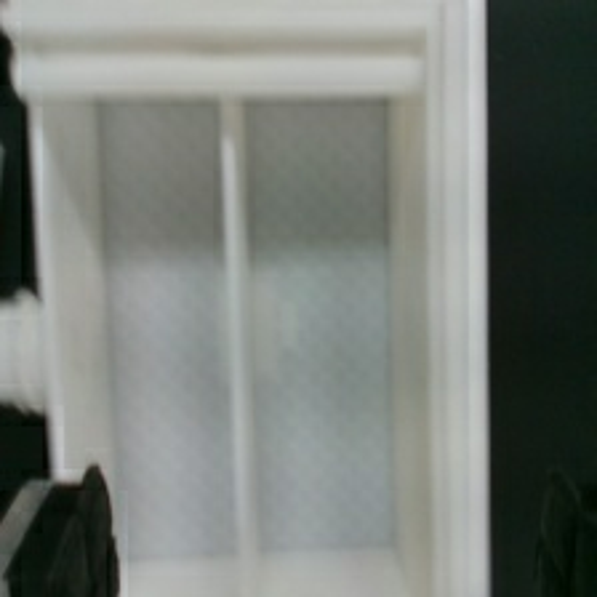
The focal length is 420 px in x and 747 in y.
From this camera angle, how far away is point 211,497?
19.1 centimetres

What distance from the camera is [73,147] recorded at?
16.6 centimetres

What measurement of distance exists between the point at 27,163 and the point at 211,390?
94 millimetres

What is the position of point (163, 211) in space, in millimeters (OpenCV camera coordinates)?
(-60, -20, 182)

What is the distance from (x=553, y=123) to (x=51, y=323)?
0.210m

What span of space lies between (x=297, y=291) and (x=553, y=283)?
4.50 inches

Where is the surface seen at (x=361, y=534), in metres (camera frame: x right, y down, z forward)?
(0.027, 0.062, 0.192)

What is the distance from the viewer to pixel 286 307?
0.609ft

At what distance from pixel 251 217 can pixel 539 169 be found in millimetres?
127

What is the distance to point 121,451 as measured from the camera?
0.188 meters

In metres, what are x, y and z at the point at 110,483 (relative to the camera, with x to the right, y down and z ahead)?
(-0.085, 0.048, 0.188)

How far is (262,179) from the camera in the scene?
18.2 centimetres

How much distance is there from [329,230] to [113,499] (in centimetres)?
11.8

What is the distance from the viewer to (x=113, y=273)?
0.183 m

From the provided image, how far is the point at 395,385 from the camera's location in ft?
0.618

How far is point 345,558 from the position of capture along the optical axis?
0.192 meters

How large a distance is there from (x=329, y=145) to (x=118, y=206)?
0.092 meters

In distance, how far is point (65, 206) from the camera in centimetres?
16.2
